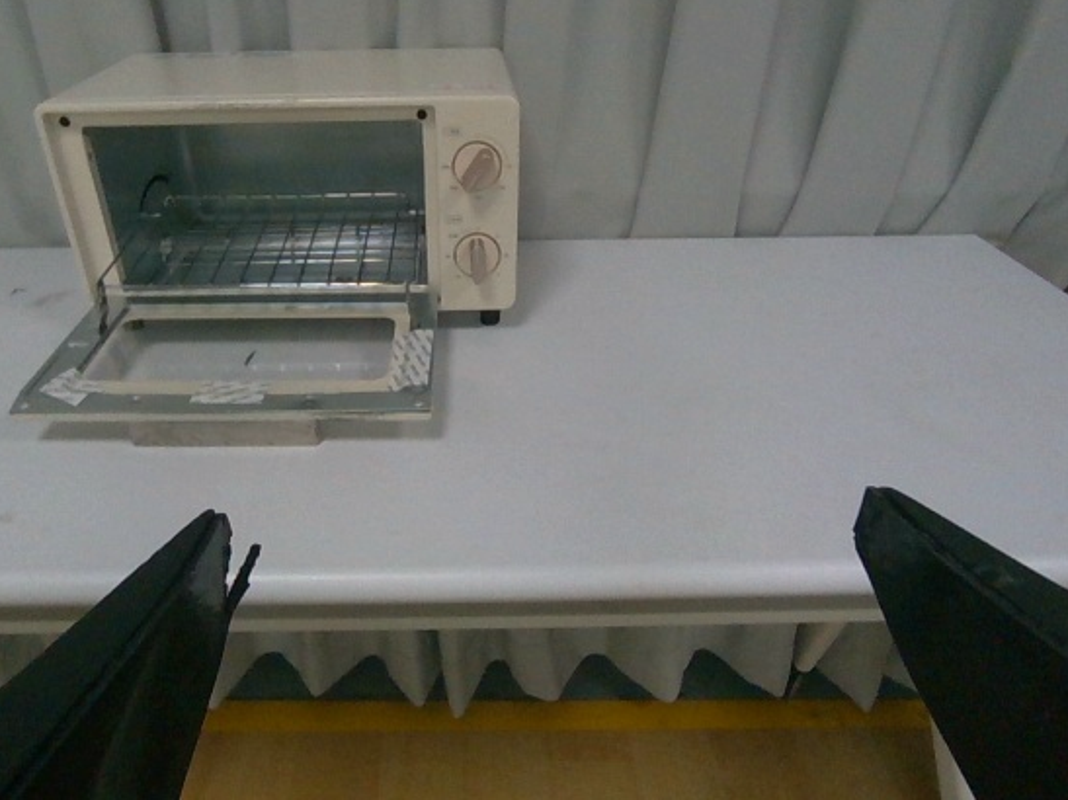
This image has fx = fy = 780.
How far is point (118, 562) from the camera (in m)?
0.446
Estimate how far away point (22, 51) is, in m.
0.716
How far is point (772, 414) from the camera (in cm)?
57.1
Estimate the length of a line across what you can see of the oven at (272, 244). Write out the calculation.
Actual span ~ 35.3 cm
Endpoints: (74, 249), (517, 240)
Apparent span = sqrt((517 - 74)**2 + (249 - 240)**2) = 443 px
